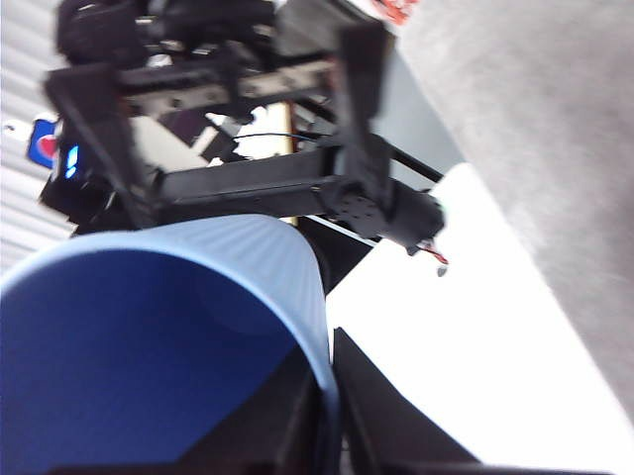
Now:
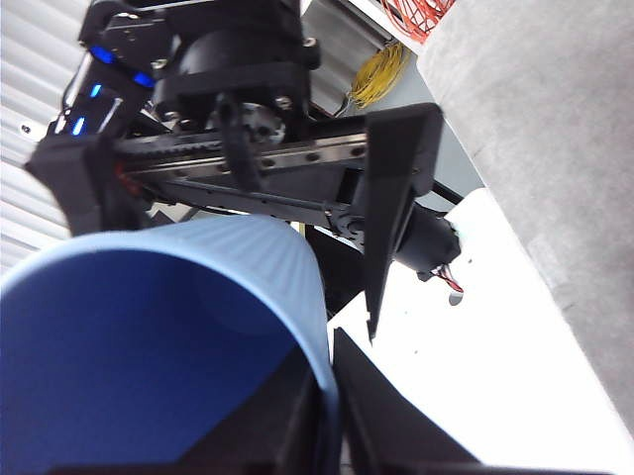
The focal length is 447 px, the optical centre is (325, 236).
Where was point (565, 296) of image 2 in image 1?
[545, 261]
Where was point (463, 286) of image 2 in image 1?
[447, 258]
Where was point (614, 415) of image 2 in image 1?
[594, 368]
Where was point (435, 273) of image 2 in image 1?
[421, 247]
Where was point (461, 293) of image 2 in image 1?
[446, 265]
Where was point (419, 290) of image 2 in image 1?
[408, 265]
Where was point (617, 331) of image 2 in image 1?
[594, 289]
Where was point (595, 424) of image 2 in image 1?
[577, 378]
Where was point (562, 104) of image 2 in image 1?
[537, 76]
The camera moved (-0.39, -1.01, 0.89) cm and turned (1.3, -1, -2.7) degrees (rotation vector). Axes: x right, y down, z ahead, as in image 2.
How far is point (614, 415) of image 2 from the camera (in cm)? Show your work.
Match in image 1: (594, 368)
Lens distortion: small
Corrected for the turn = (594, 368) rotated by (-1.3, 1, 2.7) degrees = (600, 394)
Shift in y = 394 - 415 = -21 px
Pixels from centre = 394 - 236 = 158 px
Depth = (focal length * move down - pixels from centre * move ahead) / shift = (447 * (-1.01) - 158 * 0.89) / (-21) = (-451.47 - 140.62) / (-21) = -592.09 / (-21) = 28.2 cm
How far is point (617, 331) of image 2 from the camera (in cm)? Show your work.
Match in image 1: (594, 289)
Lens distortion: small
Corrected for the turn = (594, 289) rotated by (-1.3, 1, 2.7) degrees = (603, 313)
Shift in y = 313 - 331 = -18 px
Pixels from centre = 313 - 236 = 77 px
Depth = (focal length * move down - pixels from centre * move ahead) / shift = (447 * (-1.01) - 77 * 0.89) / (-18) = (-451.47 - 68.53) / (-18) = -520 / (-18) = 28.9 cm
